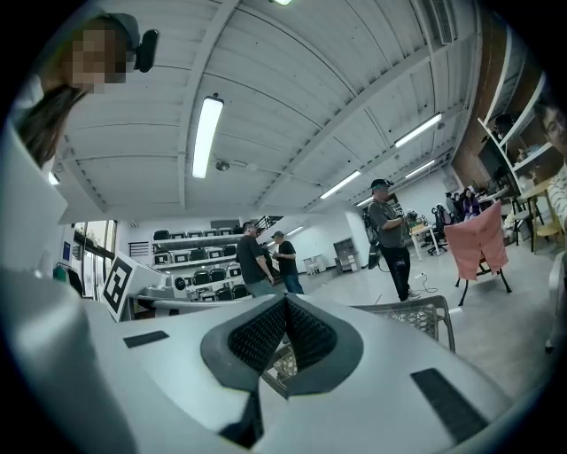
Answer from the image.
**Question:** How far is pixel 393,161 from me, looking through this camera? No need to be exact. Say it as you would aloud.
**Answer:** eleven feet

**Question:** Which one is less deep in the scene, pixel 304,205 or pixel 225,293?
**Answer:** pixel 225,293

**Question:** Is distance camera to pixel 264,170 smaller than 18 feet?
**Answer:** yes

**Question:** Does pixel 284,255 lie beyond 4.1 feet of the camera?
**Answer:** yes

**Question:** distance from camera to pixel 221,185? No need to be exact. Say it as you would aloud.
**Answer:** nine feet

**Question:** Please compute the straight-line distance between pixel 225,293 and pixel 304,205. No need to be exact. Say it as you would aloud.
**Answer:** twelve feet

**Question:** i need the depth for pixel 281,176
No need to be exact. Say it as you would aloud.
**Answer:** nine feet

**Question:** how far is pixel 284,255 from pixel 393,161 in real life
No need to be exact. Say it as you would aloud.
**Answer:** fifteen feet

